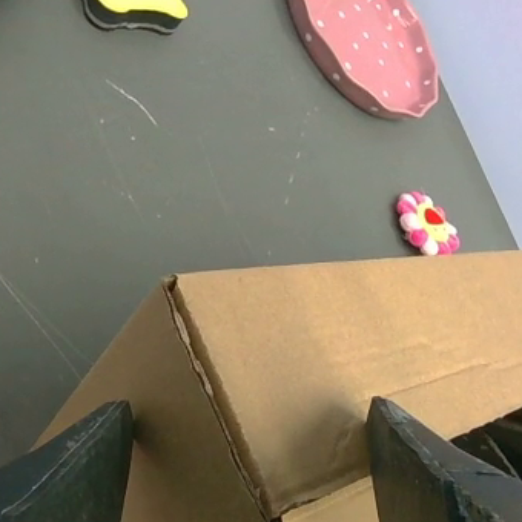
If this photo were flipped left-to-right, on which side would the pink-and-white plush flower @ <424, 221> appear, left or right?
=> left
If the pink-and-white plush flower @ <424, 221> were knocked straight sideways toward the closer of the photo's left and right edges, which edge would it head for, right or left?
=> right
